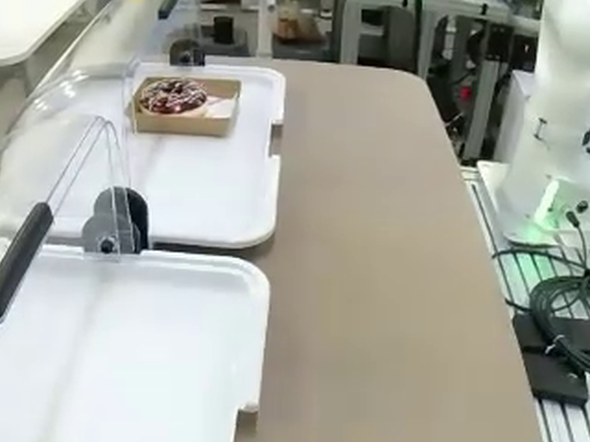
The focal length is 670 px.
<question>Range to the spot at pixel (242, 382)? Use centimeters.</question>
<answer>50.9 cm, roughly.</answer>
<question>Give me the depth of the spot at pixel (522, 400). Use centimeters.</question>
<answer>Roughly 55.6 cm from the viewpoint.</answer>
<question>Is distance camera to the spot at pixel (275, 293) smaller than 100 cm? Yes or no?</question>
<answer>yes</answer>
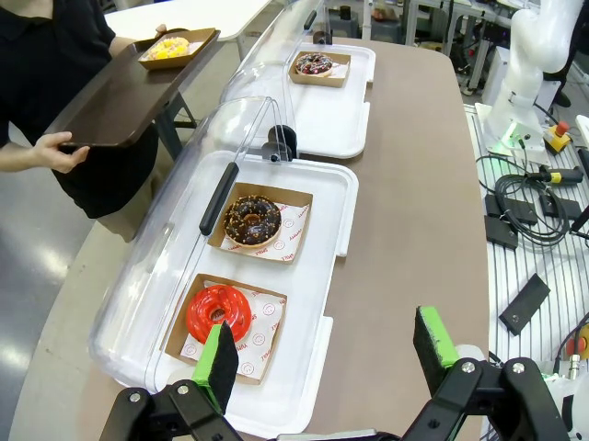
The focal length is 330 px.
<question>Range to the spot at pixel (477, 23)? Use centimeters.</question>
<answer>199.9 cm, roughly.</answer>
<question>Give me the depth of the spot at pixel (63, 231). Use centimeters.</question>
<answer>Roughly 167.1 cm from the viewpoint.</answer>
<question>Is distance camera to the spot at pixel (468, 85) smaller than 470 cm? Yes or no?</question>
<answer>yes</answer>
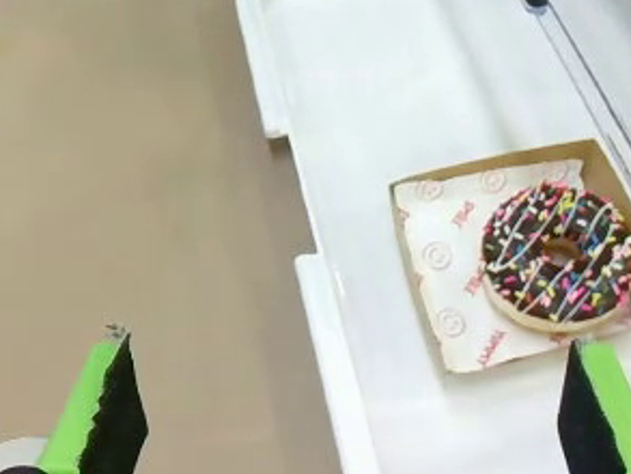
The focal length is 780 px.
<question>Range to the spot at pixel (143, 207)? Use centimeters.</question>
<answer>53.9 cm, roughly.</answer>
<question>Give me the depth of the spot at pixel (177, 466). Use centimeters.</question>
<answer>Roughly 44.6 cm from the viewpoint.</answer>
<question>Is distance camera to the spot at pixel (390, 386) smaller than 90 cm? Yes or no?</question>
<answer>yes</answer>
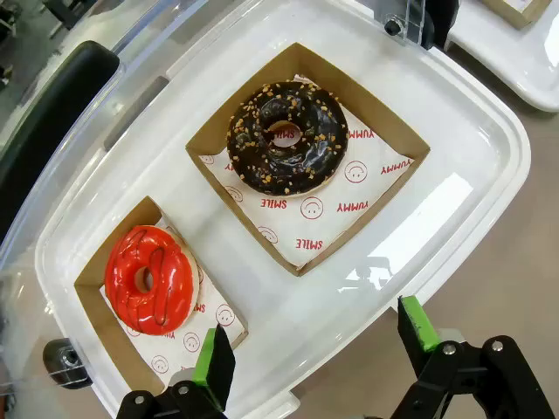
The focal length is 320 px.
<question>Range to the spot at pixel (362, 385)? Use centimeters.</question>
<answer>22.4 cm, roughly.</answer>
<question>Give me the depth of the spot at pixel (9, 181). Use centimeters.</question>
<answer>Roughly 6.9 cm from the viewpoint.</answer>
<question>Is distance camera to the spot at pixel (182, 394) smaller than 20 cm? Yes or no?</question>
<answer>yes</answer>
